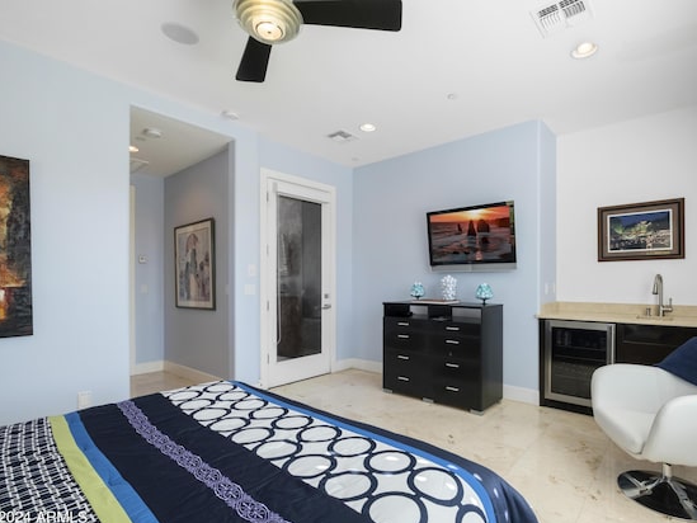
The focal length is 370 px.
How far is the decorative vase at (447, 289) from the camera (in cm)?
404.3
